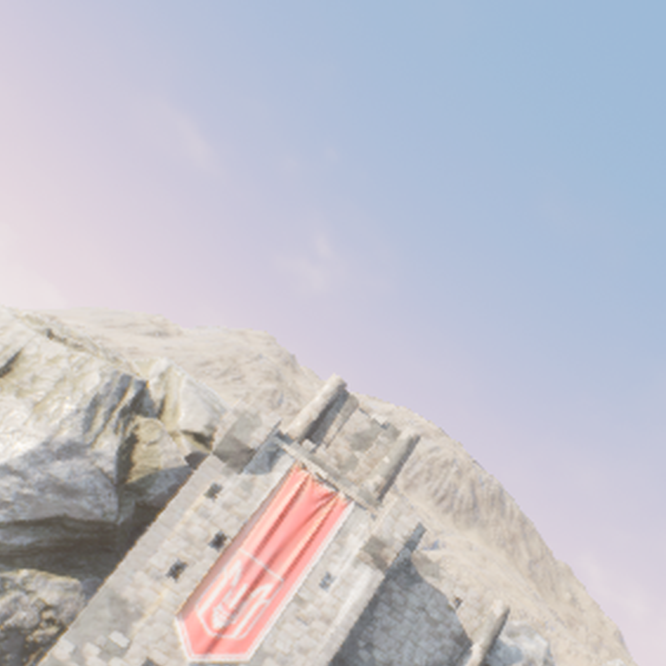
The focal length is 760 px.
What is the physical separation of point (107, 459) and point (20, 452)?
10.5ft

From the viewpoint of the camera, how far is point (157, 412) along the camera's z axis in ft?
119

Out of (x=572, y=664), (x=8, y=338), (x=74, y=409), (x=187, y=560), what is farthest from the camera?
(x=572, y=664)

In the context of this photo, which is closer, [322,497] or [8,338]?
[322,497]

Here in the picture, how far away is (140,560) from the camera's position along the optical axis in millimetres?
30265

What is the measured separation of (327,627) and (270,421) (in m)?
8.97

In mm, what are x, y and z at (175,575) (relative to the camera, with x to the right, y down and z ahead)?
(-6084, 9910, 30380)

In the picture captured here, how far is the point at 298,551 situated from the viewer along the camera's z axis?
31178mm

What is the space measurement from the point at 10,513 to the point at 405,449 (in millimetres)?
18078

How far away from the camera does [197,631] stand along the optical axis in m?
29.3

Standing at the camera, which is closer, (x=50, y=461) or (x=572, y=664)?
(x=50, y=461)

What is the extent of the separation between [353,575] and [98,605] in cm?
992

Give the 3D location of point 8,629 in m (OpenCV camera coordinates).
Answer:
(-12.14, 11.59, 29.74)

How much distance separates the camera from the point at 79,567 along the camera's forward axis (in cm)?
3170

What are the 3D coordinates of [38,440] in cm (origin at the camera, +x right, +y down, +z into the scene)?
(-1122, 457, 3143)

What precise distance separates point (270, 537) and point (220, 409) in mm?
9733

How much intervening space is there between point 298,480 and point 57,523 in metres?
9.58

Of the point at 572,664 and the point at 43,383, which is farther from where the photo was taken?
the point at 572,664

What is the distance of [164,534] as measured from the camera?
3079 cm

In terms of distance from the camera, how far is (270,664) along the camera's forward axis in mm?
29480

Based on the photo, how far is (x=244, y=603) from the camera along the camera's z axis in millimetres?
30122

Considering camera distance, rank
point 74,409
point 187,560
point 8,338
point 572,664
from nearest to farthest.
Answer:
1. point 187,560
2. point 74,409
3. point 8,338
4. point 572,664

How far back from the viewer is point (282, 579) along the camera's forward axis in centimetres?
3068
